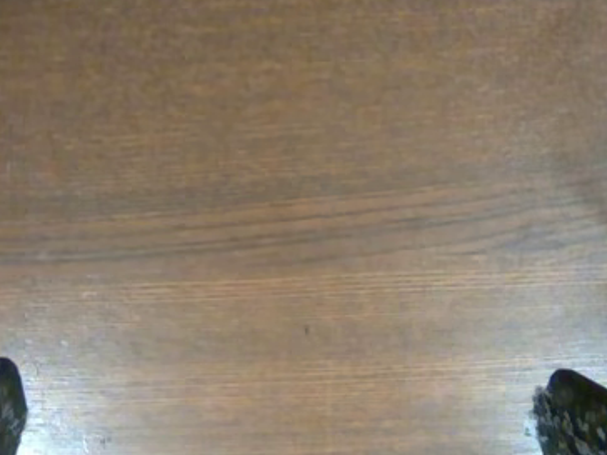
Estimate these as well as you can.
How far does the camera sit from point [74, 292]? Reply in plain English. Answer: Roughly 27.5 cm.
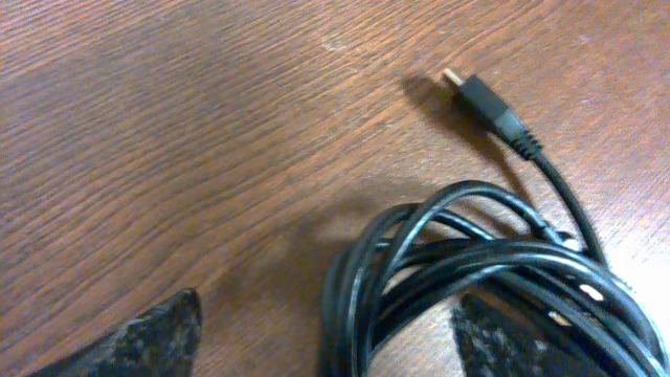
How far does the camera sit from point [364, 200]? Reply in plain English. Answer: Roughly 13.9 cm.
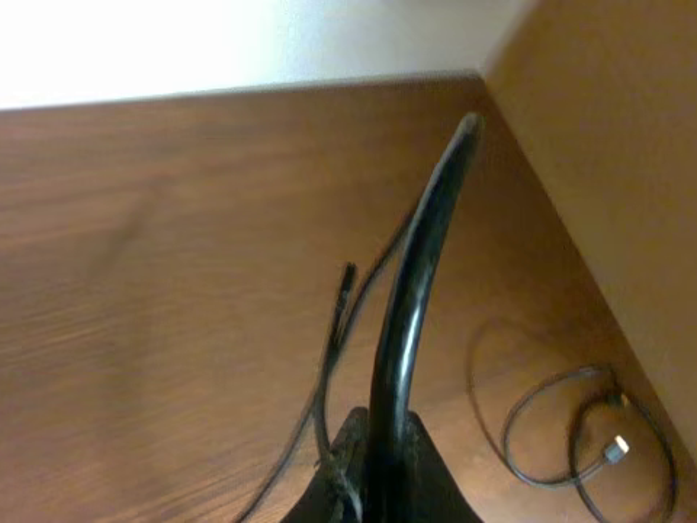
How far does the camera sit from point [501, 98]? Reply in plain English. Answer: Roughly 70.2 cm.
